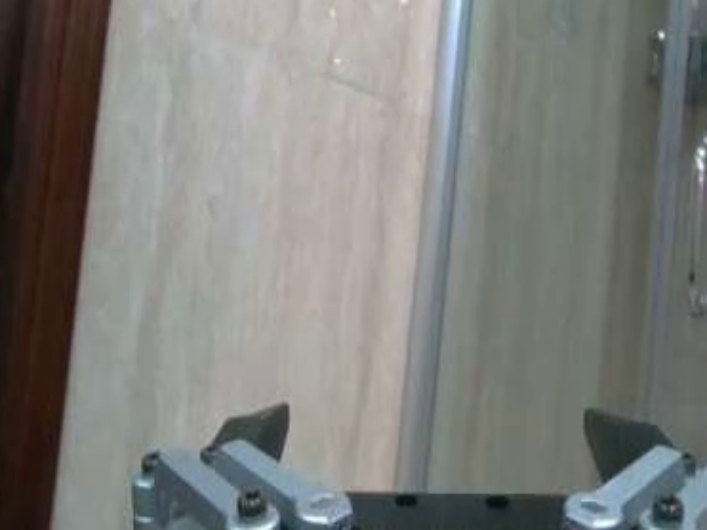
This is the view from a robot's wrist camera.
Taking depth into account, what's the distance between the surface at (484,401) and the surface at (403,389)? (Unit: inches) approximately 6 in
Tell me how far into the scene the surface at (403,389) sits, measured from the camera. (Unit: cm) approximately 100 cm
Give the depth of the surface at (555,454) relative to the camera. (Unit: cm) approximately 81 cm
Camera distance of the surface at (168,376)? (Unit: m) approximately 0.79 m
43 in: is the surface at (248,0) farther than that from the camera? no
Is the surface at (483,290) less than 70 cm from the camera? no
